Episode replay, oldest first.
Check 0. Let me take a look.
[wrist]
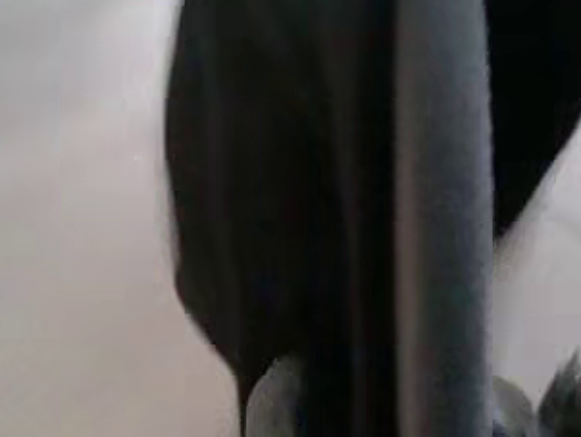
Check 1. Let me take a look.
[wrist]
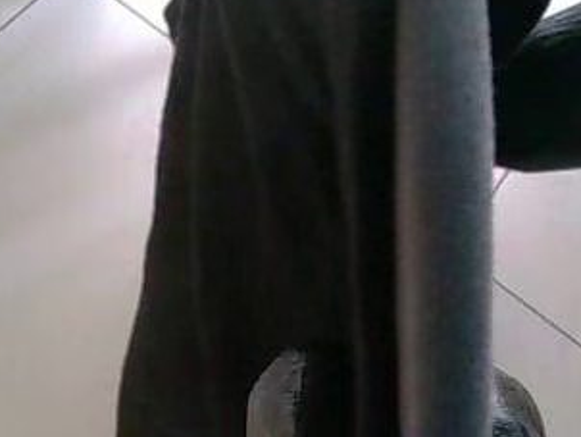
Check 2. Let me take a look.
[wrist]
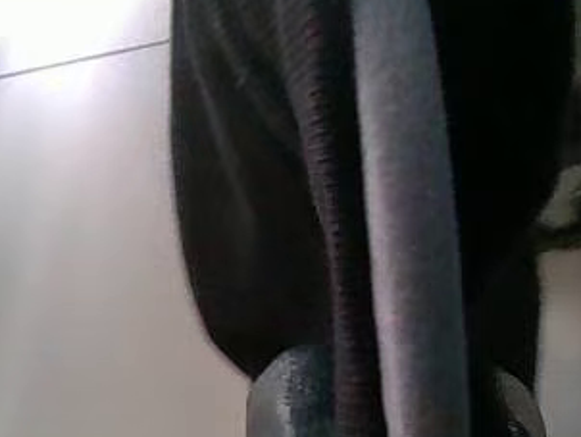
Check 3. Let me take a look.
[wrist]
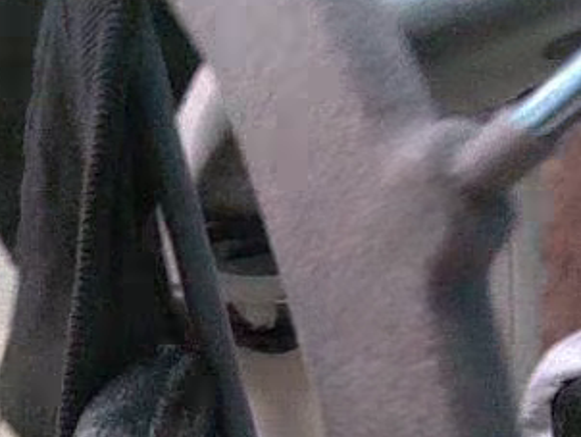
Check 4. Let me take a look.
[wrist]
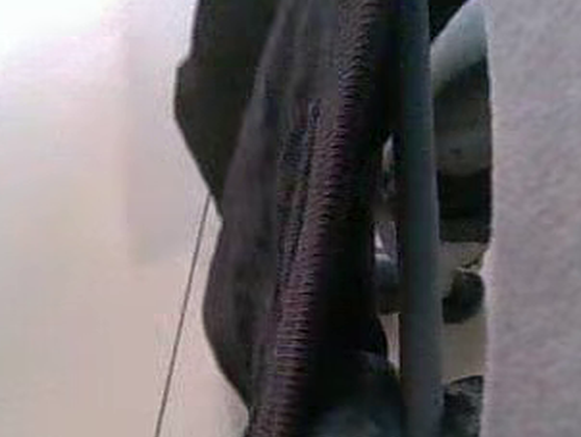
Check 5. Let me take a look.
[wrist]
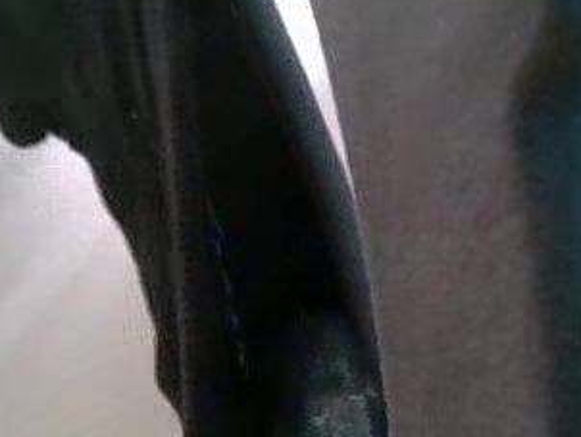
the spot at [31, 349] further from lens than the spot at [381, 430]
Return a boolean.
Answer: True
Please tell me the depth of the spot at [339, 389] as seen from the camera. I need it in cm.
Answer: 6.8 cm
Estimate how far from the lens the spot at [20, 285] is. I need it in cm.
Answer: 88.2 cm
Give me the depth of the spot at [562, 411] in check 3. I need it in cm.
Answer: 9.2 cm
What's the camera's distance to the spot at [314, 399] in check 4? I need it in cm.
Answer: 7.5 cm
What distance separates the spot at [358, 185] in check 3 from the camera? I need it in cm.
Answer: 7.5 cm
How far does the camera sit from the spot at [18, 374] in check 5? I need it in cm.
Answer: 84.1 cm
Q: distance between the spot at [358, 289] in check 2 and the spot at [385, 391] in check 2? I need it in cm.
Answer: 0.8 cm
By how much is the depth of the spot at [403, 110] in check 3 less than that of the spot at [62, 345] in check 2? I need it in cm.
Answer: 79.9 cm
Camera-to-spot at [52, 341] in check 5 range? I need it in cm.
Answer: 85.8 cm
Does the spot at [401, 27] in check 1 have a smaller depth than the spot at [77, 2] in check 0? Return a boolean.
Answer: True
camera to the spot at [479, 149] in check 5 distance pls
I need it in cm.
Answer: 6.9 cm
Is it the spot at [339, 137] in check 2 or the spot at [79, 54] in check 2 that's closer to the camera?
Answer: The spot at [339, 137] in check 2
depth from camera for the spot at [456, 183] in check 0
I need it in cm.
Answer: 6.0 cm
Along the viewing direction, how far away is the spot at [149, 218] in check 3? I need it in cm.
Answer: 11.1 cm
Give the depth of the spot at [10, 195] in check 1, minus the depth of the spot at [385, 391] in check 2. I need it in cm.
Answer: 77.4 cm
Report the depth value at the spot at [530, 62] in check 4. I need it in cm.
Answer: 6.3 cm
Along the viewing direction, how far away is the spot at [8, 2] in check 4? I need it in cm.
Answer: 86.3 cm
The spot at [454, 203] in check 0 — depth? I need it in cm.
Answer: 5.9 cm
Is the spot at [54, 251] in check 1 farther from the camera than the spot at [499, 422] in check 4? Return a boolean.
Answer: True
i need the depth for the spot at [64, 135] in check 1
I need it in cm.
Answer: 86.6 cm
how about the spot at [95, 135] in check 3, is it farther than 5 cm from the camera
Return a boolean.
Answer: True
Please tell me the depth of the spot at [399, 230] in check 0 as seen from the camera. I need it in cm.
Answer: 6.1 cm
